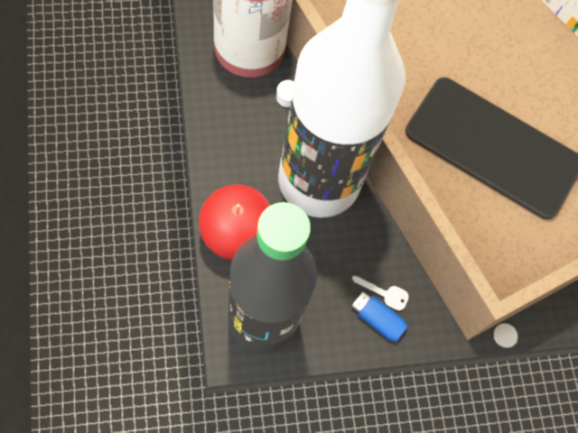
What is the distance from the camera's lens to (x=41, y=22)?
1.661 metres

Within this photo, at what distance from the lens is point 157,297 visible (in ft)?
4.835

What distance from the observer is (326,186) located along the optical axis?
25.43 inches

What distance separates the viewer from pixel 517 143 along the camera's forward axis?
0.743 m

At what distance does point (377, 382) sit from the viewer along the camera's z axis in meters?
1.452

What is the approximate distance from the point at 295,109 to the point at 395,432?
98.2cm

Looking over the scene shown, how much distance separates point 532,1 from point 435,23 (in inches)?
4.26

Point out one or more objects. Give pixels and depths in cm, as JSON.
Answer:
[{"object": "key", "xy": [388, 295], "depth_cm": 68.8}, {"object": "phone", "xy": [494, 147], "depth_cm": 74.0}]

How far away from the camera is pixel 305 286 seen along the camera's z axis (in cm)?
52.9

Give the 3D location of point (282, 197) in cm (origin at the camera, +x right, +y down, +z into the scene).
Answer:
(-0.6, -1.8, 71.6)

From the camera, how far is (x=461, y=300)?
2.163 feet

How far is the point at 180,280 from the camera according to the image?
148.8 cm

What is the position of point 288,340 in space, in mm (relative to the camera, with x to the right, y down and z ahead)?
(0, 102, 649)

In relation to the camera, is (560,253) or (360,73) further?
(560,253)

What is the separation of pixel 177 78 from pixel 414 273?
1054 millimetres

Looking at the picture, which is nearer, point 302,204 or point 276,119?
point 302,204

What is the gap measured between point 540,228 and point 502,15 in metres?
0.230

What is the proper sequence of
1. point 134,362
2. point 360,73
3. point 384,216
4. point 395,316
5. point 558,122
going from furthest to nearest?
point 134,362 → point 558,122 → point 384,216 → point 395,316 → point 360,73
